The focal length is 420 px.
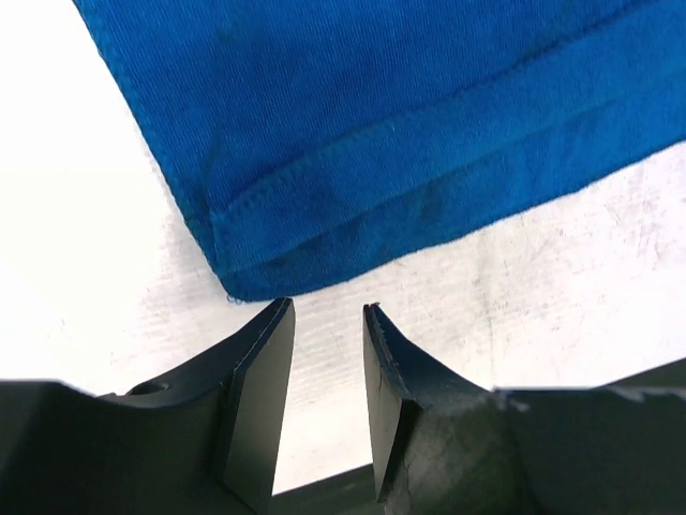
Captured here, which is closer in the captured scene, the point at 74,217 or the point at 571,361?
the point at 74,217

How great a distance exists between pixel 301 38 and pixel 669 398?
0.147 m

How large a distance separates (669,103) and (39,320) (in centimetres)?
29.0

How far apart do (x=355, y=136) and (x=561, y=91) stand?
9.1cm

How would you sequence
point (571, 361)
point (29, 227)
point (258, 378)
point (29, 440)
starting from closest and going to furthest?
1. point (29, 440)
2. point (258, 378)
3. point (29, 227)
4. point (571, 361)

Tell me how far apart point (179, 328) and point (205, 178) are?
6.9cm

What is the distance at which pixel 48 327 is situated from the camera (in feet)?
0.556

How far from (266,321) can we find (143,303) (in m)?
0.083

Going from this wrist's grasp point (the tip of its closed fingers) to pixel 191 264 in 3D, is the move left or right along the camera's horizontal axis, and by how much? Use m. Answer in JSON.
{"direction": "left", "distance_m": 0.056}

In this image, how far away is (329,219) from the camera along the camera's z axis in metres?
0.176

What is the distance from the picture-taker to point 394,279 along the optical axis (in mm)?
200

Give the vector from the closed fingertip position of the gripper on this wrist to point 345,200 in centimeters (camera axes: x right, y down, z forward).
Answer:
(0.7, -4.3, 2.4)

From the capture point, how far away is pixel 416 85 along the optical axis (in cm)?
16.0

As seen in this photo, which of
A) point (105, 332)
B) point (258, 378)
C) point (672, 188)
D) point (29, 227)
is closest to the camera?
point (258, 378)

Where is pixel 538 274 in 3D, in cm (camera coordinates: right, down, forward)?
(10.3, 0.6, 21.9)

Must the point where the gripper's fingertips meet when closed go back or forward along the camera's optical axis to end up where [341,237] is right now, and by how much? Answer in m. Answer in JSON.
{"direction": "forward", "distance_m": 0.032}

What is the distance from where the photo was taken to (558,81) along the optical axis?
17.3 cm

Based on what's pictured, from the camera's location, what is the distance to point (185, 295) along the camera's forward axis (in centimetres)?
17.8

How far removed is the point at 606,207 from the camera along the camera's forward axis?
0.692ft

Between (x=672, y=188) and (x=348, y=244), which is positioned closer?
(x=348, y=244)

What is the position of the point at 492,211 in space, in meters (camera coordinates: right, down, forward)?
(0.070, -0.023, 0.195)

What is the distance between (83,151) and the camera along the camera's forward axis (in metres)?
0.146

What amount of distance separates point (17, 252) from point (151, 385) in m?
0.120

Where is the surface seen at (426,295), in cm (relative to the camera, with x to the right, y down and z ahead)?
(4.2, 1.6, 20.8)

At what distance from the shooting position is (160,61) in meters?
0.138

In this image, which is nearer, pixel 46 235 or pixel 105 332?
pixel 46 235

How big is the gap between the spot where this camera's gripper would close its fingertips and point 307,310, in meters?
0.048
